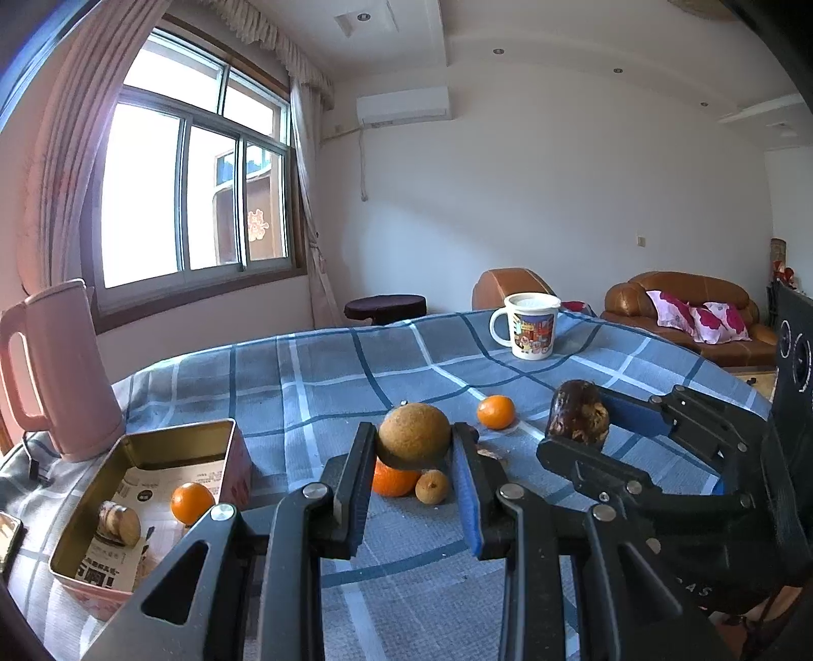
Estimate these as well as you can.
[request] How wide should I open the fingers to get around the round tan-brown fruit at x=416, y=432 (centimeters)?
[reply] ~2.6 cm
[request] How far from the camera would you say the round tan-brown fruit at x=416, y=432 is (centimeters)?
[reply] ~10.7 cm
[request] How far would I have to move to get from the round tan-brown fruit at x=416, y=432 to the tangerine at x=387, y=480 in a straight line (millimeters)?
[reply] ~132 mm
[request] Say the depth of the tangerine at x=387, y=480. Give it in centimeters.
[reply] ~21.8 cm
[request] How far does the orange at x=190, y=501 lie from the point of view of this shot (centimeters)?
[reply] ~17.3 cm
